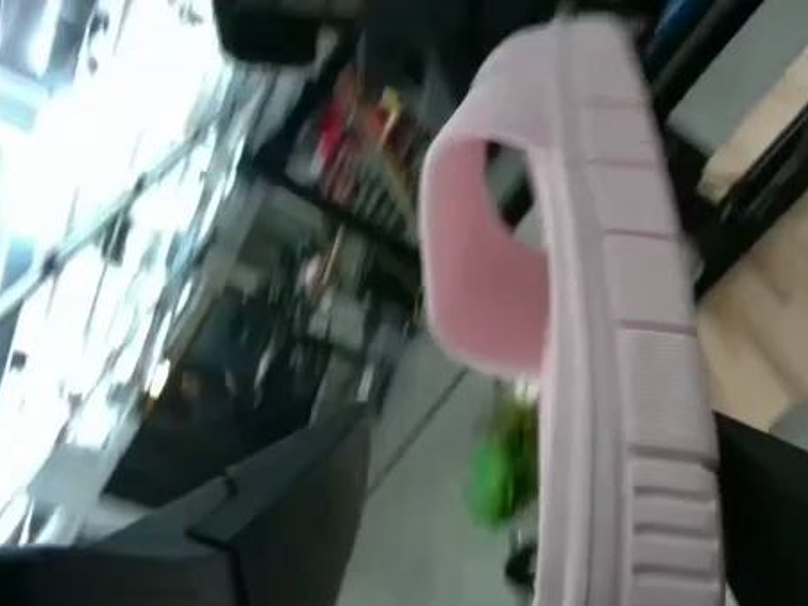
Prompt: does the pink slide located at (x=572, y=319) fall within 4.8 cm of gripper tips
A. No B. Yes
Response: B

